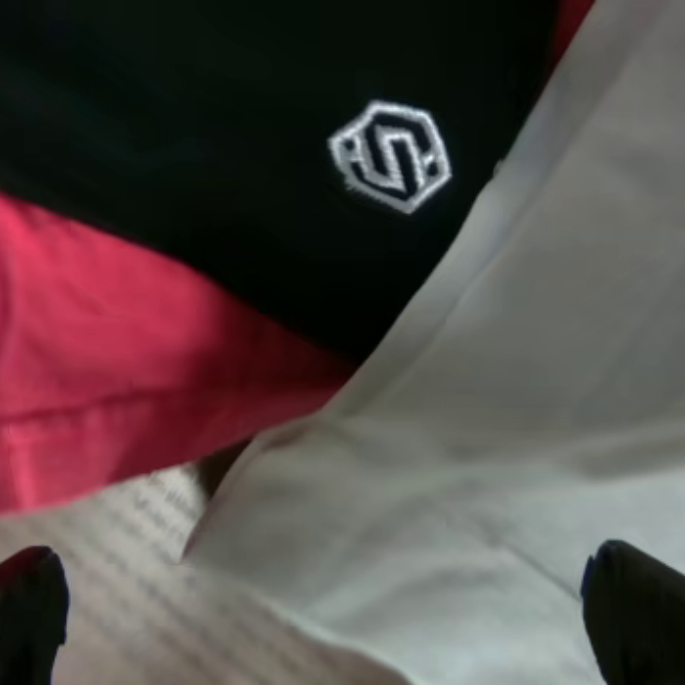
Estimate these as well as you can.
What is the separation between the fingertips and the orange-red shirt at (x=30, y=372) (centimeters)?

Distance is 7 centimeters.

Distance and direction, both horizontal and vertical, from the gripper's aim to the small white logo at (x=392, y=151) (centimeters)?

Approximately 1 centimeter right and 6 centimeters up.

How far does the TCP still need to travel forward to reach the level of the small white logo at (x=392, y=151) (centimeters)?

It's 4 centimeters.

